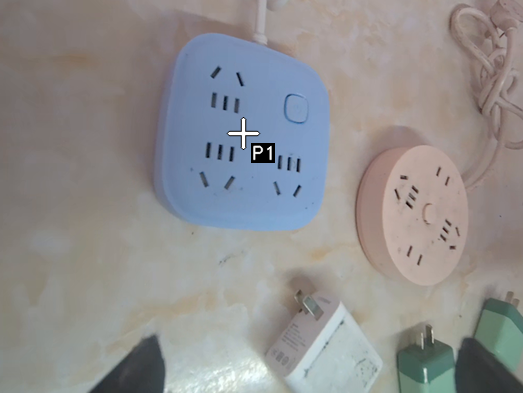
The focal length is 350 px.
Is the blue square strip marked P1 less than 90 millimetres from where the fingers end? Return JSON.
{"answer": false}
